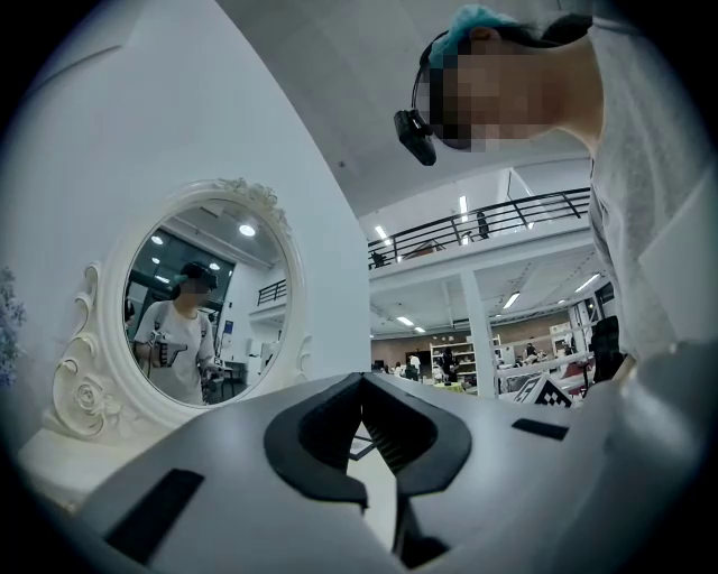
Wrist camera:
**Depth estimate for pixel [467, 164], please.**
Pixel [467, 164] sits about 313.5 centimetres away.

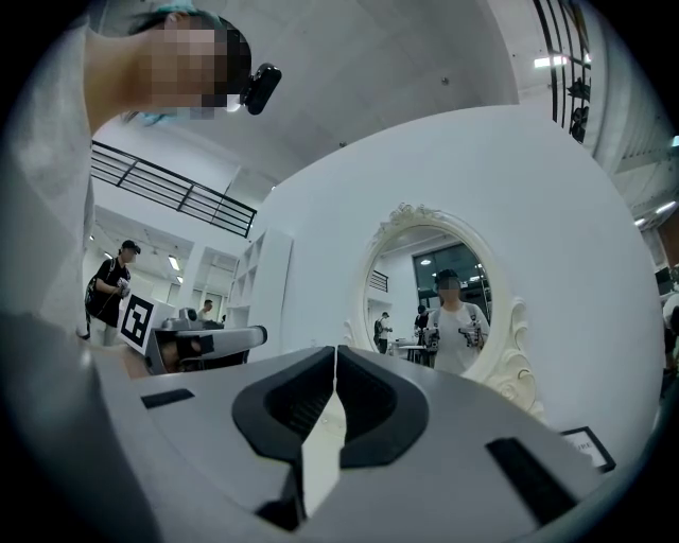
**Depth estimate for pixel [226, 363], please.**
Pixel [226, 363] sits about 16.4 centimetres away.

